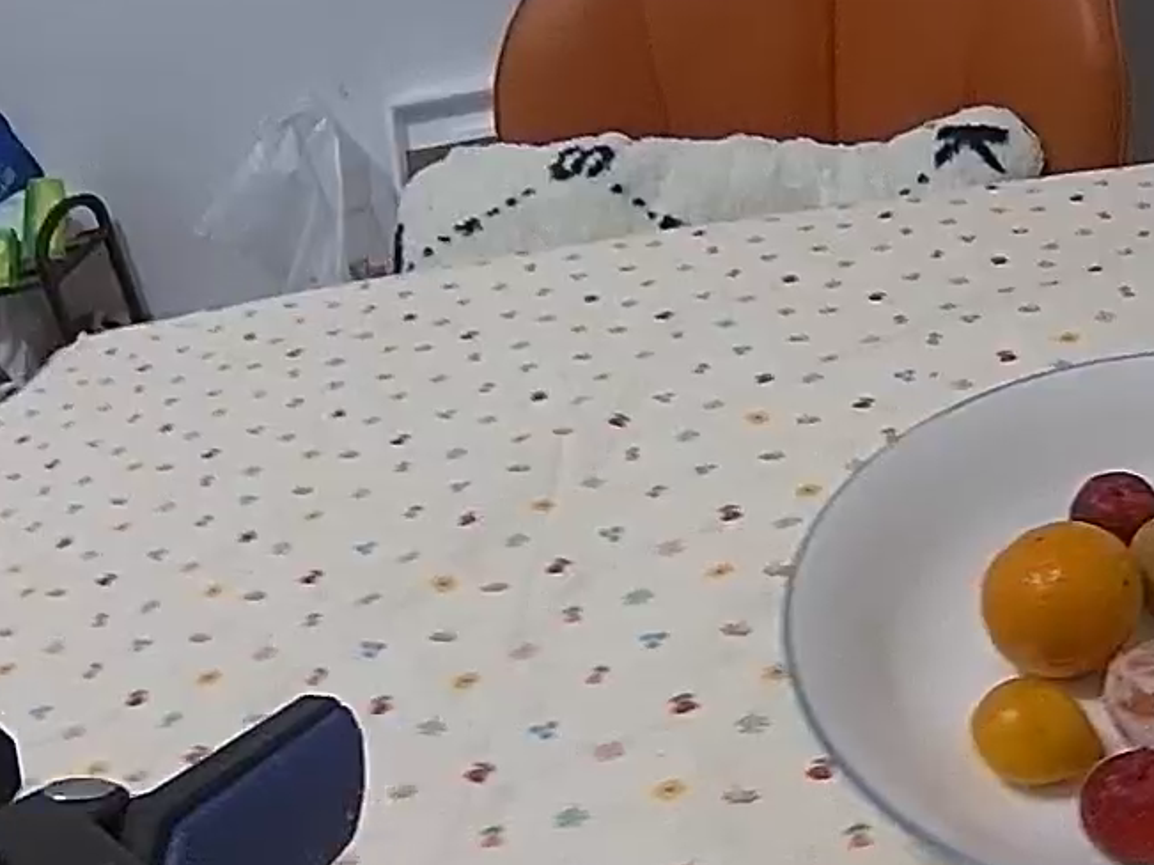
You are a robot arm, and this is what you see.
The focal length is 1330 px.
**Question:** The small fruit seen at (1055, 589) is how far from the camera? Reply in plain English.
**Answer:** It's roughly 29.9 cm from the lens.

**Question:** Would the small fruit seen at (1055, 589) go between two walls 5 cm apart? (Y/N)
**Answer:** Y

